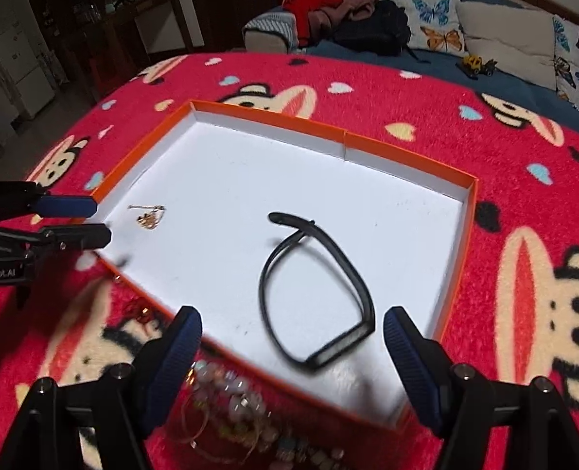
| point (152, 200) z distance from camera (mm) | 259 |
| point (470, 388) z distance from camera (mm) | 62 |
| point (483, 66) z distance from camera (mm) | 970 |
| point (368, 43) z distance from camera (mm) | 1084 |
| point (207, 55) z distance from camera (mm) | 490 |
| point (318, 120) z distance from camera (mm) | 300 |
